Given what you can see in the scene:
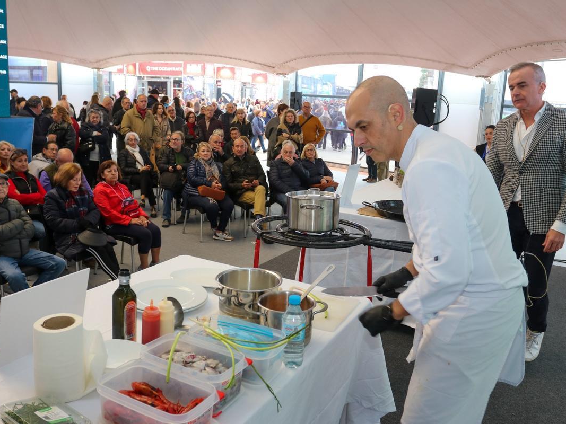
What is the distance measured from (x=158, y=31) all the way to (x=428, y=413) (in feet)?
37.5

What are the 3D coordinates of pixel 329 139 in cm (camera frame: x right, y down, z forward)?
(120, -189, 1309)

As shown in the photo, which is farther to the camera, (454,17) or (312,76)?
(312,76)

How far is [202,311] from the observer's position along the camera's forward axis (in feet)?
5.67

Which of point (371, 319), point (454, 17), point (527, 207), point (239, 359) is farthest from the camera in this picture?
point (454, 17)

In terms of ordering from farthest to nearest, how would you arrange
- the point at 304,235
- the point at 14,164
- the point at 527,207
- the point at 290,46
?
1. the point at 290,46
2. the point at 14,164
3. the point at 527,207
4. the point at 304,235

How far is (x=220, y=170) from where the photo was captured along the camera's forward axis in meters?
5.98

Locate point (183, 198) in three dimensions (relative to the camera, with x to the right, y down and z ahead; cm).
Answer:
(-118, -16, 597)

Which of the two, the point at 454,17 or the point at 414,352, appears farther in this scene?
the point at 454,17

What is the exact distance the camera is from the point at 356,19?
909 cm

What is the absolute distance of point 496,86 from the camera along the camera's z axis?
31.6 feet

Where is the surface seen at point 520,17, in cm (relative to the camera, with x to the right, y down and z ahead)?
(341, -279, 727)

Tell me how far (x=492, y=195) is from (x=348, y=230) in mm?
1869

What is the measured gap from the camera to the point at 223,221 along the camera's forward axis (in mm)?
5664

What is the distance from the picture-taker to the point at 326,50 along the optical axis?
413 inches

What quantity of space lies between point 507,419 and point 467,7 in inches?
266

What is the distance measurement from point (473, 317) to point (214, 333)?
0.77 meters

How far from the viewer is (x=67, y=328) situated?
45.2 inches

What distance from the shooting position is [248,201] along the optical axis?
19.1 ft

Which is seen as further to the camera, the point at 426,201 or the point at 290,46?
the point at 290,46

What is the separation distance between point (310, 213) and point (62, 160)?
12.0 ft

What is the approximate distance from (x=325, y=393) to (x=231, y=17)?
9.82 m

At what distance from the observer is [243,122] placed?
30.2 feet
